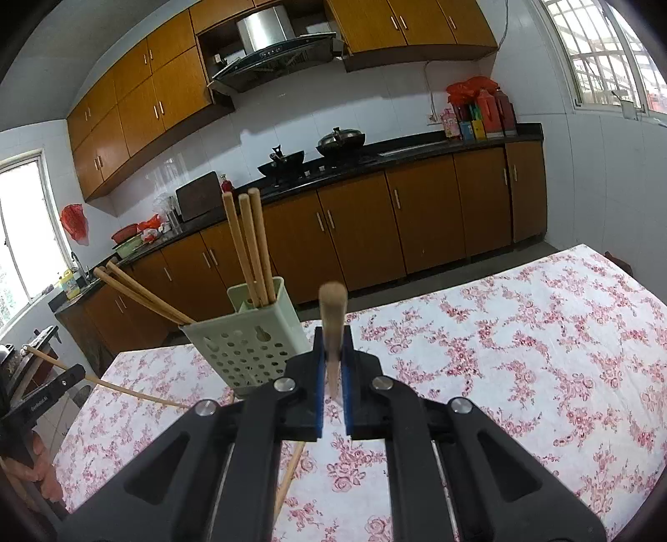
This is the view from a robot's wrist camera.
In terms of distance to the camera, between pixel (335, 316) and the cloth at pixel (317, 479) the larger belongs to the cloth at pixel (317, 479).
The cloth at pixel (317, 479) and pixel (335, 316) are twenty-two centimetres apart.
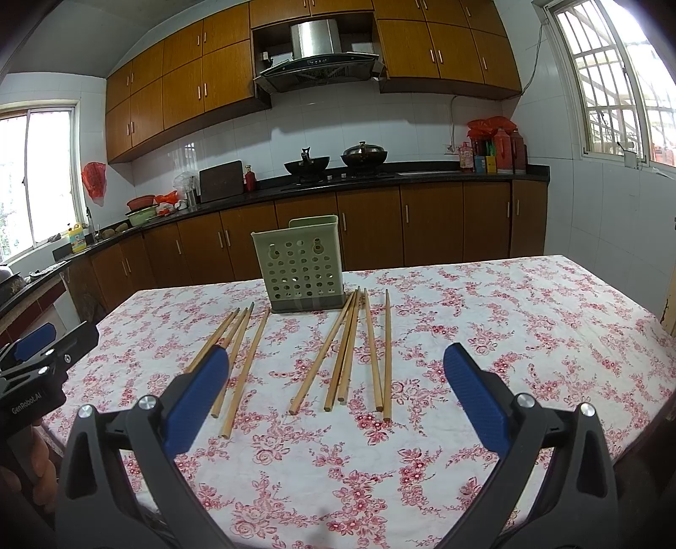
In terms of distance to the camera, between the holder at pixel (300, 263) and pixel (459, 207) the larger belongs to pixel (459, 207).
Pixel (459, 207) and the holder at pixel (300, 263) are one hundred forty-one centimetres apart.
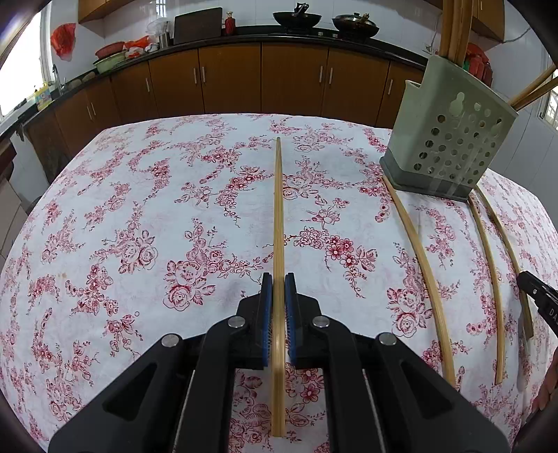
In terms of distance to the camera, between the brown cabinets at pixel (230, 84) and the green perforated holder at pixel (450, 139) the larger belongs to the brown cabinets.
Pixel (228, 81) and the floral tablecloth at pixel (140, 216) are one hundred twenty-six centimetres apart.
